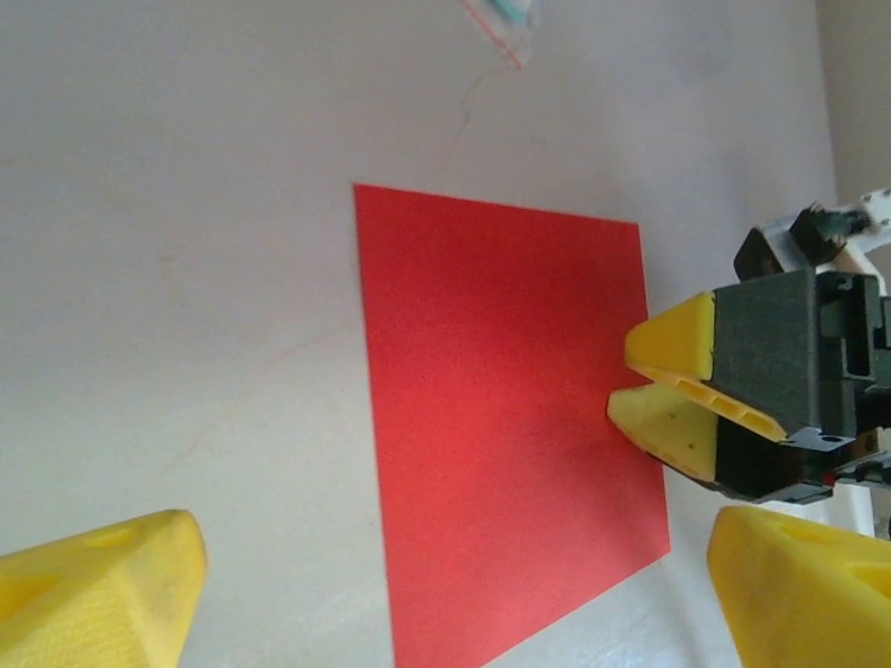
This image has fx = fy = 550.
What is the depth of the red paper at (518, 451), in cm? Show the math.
Real span ≈ 19.4 cm
Edges: (496, 206), (535, 632)
Span in the image = √((535 − 496)² + (632 − 206)²) = 428 px
Depth = focal length × real span / span in the image = 550 × 19.4 / 428 = 24.9 cm
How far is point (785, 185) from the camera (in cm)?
50.0
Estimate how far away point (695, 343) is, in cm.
19.3
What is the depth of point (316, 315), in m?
0.190
